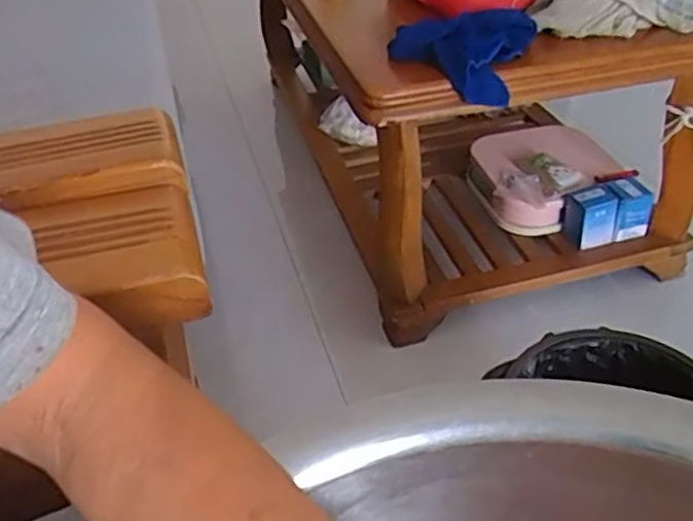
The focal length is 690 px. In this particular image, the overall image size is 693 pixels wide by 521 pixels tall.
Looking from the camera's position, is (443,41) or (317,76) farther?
(317,76)

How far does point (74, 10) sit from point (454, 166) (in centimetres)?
114.0

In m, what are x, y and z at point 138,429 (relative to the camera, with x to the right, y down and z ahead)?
(-0.080, 0.065, 0.273)

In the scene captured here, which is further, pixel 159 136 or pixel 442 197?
pixel 442 197

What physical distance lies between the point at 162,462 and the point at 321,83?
1560 millimetres

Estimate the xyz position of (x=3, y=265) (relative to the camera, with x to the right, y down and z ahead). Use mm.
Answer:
(-114, 1, 234)

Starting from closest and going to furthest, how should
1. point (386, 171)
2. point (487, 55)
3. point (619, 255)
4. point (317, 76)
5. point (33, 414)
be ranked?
point (33, 414) → point (487, 55) → point (386, 171) → point (619, 255) → point (317, 76)

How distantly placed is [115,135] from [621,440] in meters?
0.43

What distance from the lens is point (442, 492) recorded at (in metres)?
0.35

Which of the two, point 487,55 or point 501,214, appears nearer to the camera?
point 487,55

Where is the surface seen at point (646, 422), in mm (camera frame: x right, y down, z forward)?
(143, 77, 329)

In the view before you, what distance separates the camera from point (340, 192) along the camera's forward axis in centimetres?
140.4

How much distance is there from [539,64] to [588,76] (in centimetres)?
6.5

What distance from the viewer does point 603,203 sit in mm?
1097

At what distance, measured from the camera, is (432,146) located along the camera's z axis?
151.2 centimetres

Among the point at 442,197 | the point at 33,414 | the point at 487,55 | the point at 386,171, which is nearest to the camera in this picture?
the point at 33,414

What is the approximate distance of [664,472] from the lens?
1.054 feet

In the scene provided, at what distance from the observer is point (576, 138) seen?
4.274 ft

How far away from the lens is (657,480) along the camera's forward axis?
1.061 ft

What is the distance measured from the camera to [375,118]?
886mm

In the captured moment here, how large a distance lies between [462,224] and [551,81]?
0.41 meters

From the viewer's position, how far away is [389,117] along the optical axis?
88.6cm

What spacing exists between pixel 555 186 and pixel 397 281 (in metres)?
0.33
